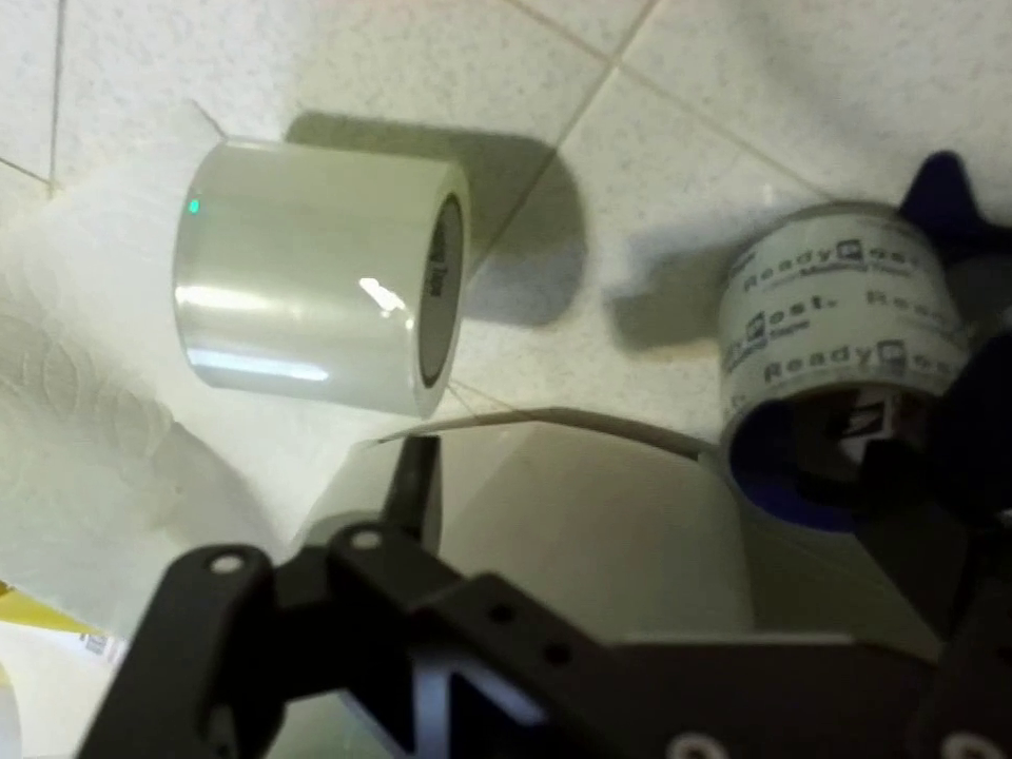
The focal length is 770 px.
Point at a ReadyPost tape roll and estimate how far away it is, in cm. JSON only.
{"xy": [324, 240], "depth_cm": 15.1}
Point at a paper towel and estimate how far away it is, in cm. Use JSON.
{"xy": [28, 435], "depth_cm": 24.9}
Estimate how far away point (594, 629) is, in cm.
17.7
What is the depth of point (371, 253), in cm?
15.1
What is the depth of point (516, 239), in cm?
19.6
